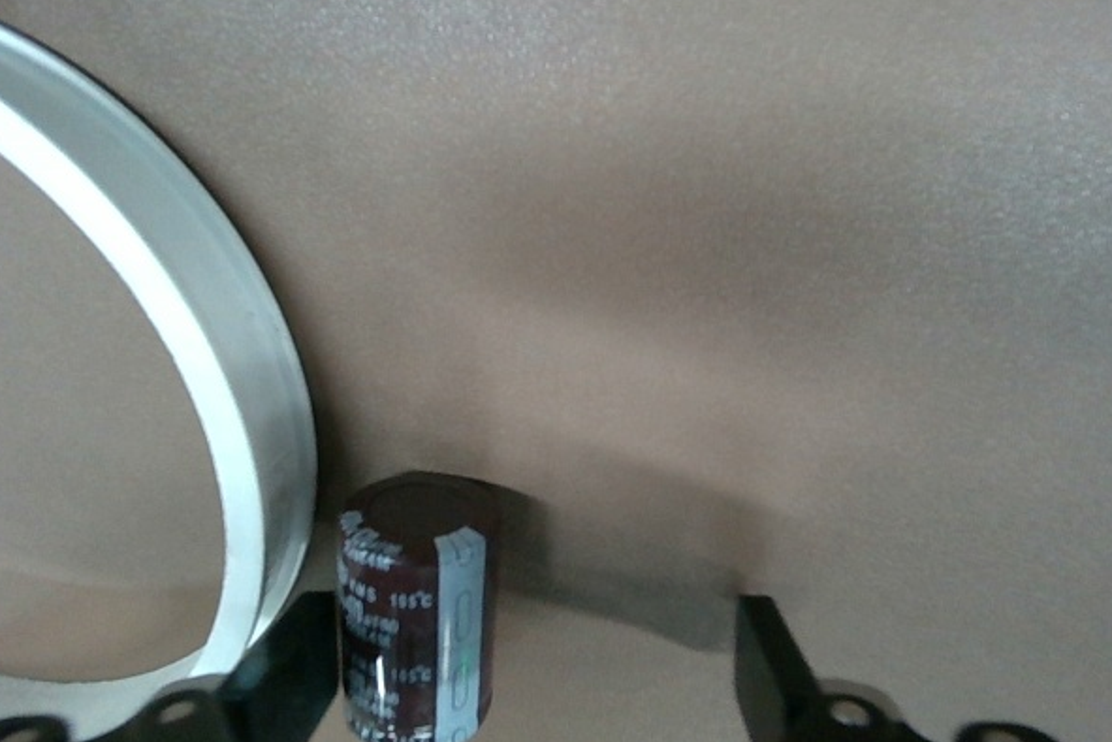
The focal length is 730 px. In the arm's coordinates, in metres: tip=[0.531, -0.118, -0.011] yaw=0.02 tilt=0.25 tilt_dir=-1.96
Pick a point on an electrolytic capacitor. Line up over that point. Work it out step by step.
Electrolytic capacitor: pixel (422, 620)
Where the gripper would land: (536, 640)
Gap right in the image ~ -0.014 m
Gap up in the image ~ 0.028 m
Image right, in the arm's axes = (cos(yaw), sin(yaw)) = (cos(0.02), sin(0.02)) = (1.000, 0.020)
Image up, in the arm's axes = (-sin(yaw), cos(yaw)) = (-0.020, 1.000)
Move = gap right * image right + gap up * image up = -0.014 * (1.000, 0.020) + 0.028 * (-0.020, 1.000) = (-0.015, 0.028) m
Target = tip + move = (0.531, -0.118) + (-0.015, 0.028) = (0.516, -0.090) m
Distance to move = sqrt((-0.015)**2 + 0.028**2) = 0.032 m
Lined up to begin with (within 0.02 m)? 0.032 >= 0.02, so no
